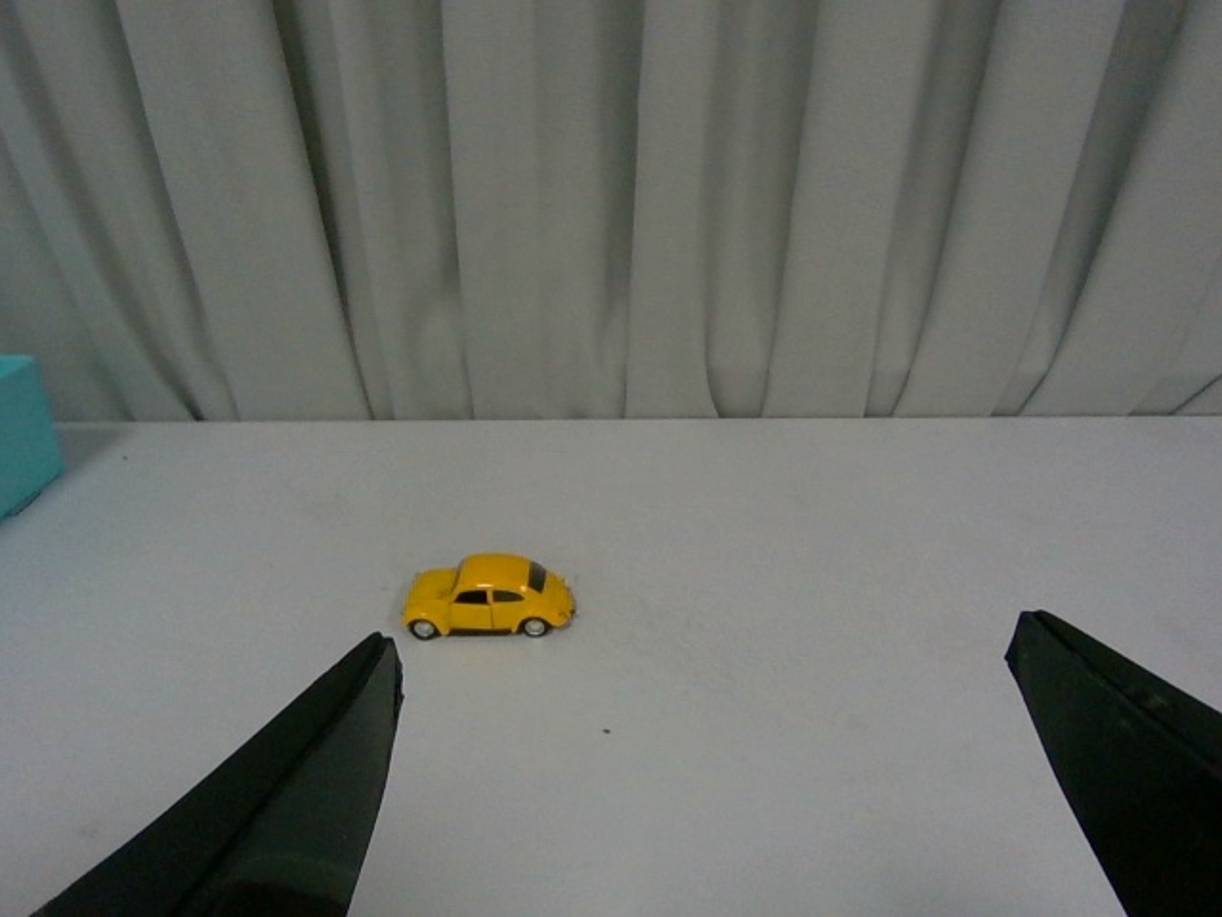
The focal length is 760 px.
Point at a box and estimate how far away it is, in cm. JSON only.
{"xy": [31, 463], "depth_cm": 57.1}
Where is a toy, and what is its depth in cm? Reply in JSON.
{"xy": [499, 593], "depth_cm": 41.6}
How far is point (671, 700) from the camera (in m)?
0.40
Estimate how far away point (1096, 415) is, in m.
0.67
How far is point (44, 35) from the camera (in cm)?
50.0
